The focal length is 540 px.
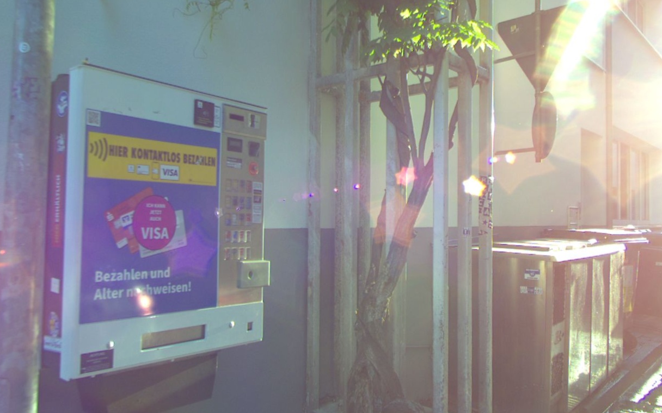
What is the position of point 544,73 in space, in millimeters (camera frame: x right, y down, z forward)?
(2378, -1458, 6467)

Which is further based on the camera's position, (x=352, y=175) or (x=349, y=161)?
(x=349, y=161)

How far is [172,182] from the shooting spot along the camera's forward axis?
2.05 metres

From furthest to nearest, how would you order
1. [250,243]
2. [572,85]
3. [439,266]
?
1. [572,85]
2. [439,266]
3. [250,243]

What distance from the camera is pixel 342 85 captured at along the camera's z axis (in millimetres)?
3351

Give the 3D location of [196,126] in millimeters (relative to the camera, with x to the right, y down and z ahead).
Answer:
(-549, -317, 2155)

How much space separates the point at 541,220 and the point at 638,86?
5.69m

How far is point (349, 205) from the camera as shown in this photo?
3.79 meters

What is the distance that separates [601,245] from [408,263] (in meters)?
2.08

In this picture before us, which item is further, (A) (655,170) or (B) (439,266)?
(A) (655,170)

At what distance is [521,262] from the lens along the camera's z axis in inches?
169

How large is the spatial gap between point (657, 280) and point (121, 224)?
9670 millimetres

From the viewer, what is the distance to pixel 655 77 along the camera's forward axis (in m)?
11.9

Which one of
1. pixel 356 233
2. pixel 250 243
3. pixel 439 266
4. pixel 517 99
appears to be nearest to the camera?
pixel 250 243

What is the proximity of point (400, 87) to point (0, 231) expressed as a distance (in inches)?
80.1

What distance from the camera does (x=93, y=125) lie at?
5.62ft

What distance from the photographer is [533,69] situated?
17.7 feet

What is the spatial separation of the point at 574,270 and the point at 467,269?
80 cm

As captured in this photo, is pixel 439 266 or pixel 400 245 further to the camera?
pixel 439 266

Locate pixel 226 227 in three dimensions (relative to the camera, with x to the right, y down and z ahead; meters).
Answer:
(-0.43, 0.08, 2.21)

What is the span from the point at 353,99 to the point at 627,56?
26.7ft

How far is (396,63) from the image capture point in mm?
3016

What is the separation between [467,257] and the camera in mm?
4691
